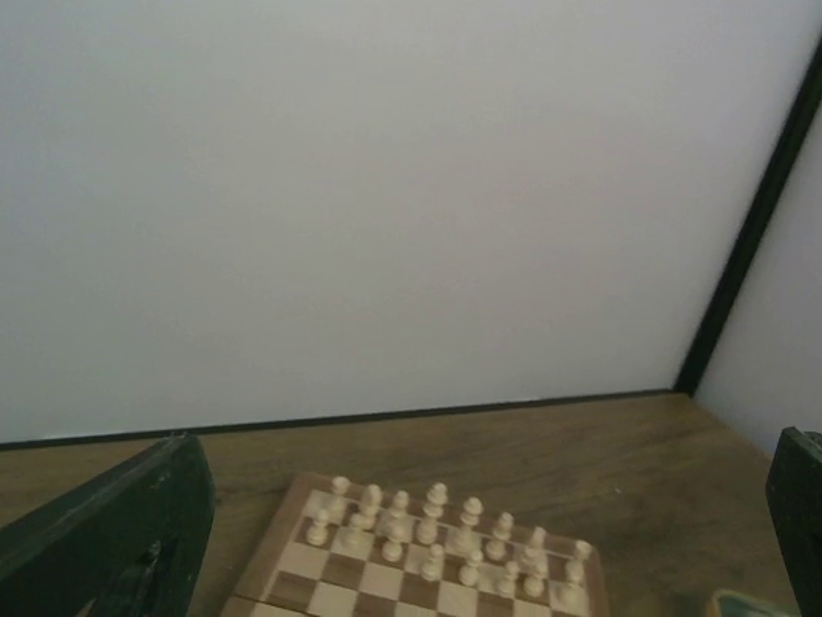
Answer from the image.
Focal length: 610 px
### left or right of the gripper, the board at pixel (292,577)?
left

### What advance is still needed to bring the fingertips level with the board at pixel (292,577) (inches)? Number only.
9.2

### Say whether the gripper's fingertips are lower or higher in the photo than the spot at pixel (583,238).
lower

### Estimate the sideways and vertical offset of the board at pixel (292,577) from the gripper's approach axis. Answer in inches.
5.8 left, then 13.4 down

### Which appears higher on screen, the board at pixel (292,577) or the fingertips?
the fingertips

